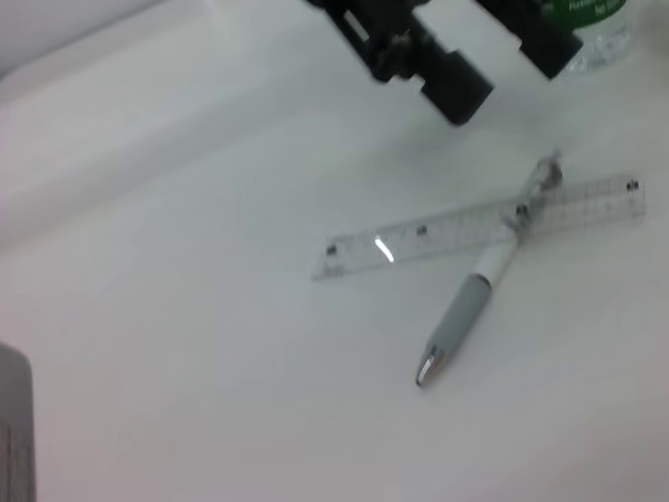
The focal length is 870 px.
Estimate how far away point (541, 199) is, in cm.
41.7
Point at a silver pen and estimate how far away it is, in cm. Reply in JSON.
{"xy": [475, 293], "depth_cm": 37.1}
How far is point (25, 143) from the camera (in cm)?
66.2
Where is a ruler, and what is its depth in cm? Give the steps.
Pixel: (616, 198)
Opposite edges: (321, 257), (643, 192)
Apparent span = √((643 - 321)² + (257 - 192)²) = 328 px
Real span ≈ 15.9 cm
Distance from the camera = focal length · real span / apparent span = 870 · 15.9 / 328 = 42.2 cm
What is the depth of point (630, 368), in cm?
32.5
